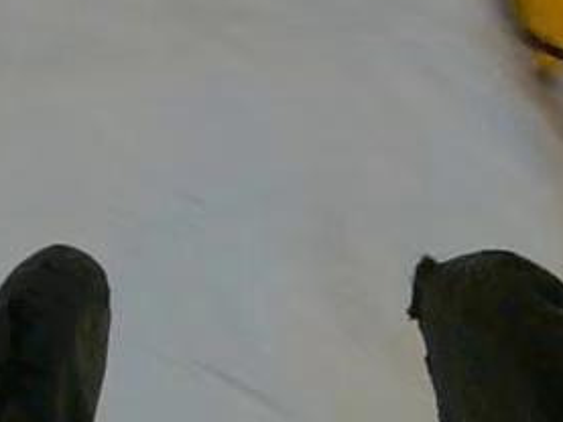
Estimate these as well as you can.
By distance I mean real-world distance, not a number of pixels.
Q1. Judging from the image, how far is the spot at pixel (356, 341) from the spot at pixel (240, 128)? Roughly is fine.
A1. 12 cm

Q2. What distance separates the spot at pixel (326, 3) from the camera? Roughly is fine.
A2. 43 cm

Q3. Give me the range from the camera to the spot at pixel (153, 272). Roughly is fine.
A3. 30 cm

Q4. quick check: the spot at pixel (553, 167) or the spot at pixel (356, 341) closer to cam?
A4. The spot at pixel (356, 341)

